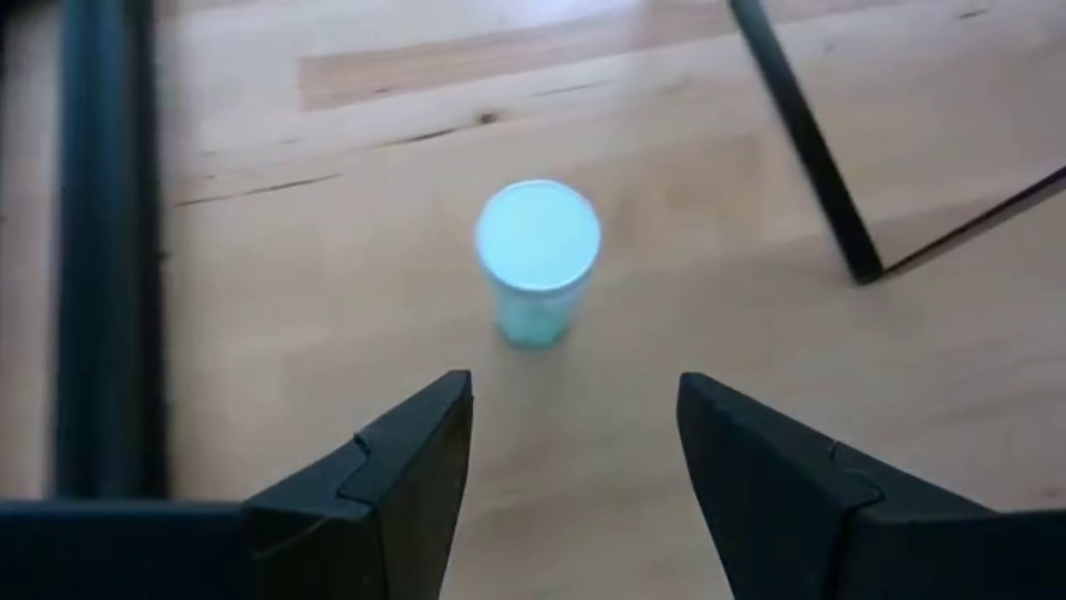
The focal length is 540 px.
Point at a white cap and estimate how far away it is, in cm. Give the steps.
Position in the image: (538, 224)
Edge pixels: (477, 235), (600, 235)
Apparent span = 600 - 477 = 123 px
Physical span ~ 2.6 cm
Distance = focal length * physical span / apparent span = 540 * 2.6 / 123 = 11.4 cm
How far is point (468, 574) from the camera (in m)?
0.153
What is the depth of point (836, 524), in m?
0.061
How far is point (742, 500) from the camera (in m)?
0.082
